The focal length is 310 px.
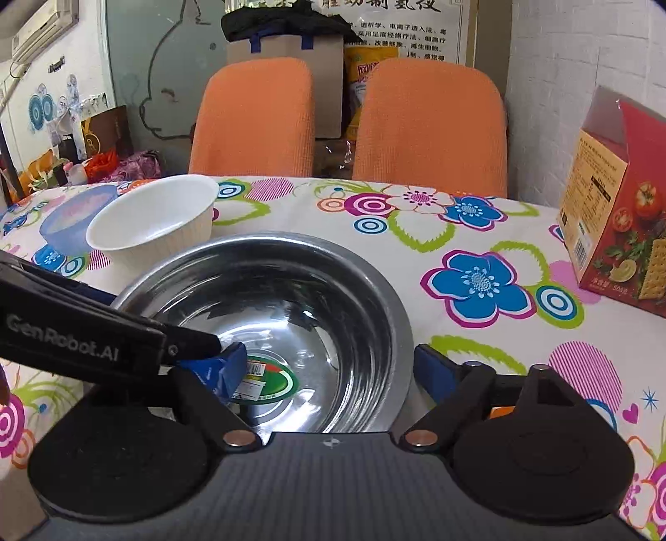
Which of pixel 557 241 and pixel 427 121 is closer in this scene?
pixel 557 241

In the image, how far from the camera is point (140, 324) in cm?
9.4

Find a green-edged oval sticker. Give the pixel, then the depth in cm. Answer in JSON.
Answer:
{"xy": [267, 379], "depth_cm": 15.0}

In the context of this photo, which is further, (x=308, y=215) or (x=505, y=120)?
(x=505, y=120)

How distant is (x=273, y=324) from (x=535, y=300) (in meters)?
0.178

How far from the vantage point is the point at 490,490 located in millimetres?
38

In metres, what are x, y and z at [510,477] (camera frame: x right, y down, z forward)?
(0.031, 0.036, 0.039)

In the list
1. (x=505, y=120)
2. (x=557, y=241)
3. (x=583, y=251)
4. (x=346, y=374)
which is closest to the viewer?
(x=346, y=374)

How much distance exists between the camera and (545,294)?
19.0cm

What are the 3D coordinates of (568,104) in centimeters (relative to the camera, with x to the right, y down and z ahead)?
(53.8, -38.6, 47.8)

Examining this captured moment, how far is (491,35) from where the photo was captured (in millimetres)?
760

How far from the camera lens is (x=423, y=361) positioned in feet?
0.387

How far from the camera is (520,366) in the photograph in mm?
148

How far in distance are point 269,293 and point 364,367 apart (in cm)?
7.0

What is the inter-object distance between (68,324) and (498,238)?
0.291m

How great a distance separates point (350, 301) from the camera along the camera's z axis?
0.151 meters

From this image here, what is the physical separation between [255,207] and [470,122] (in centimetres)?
59.2

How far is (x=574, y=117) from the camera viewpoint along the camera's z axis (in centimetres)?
46.8
